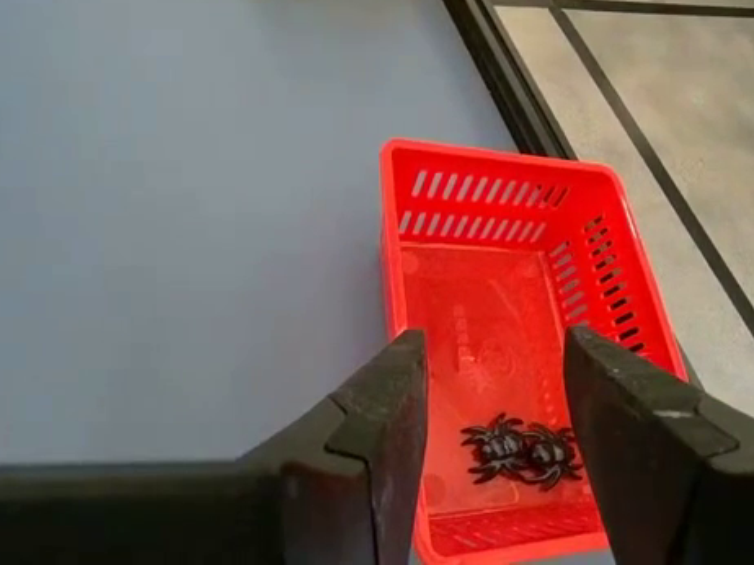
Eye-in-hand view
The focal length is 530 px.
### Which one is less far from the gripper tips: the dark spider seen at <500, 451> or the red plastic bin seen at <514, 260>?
the dark spider

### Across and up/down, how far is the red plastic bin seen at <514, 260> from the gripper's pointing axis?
right 25 mm; down 35 mm

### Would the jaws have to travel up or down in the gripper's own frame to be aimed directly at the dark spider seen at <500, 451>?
down

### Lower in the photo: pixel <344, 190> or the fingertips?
the fingertips

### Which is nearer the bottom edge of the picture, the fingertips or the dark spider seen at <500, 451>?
the dark spider seen at <500, 451>

